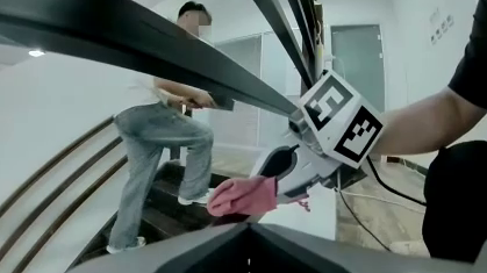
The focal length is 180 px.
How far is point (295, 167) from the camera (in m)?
0.209
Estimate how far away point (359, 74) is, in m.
2.330
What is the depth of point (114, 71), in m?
1.036
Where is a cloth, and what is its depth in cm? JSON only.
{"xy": [241, 195], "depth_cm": 20.7}
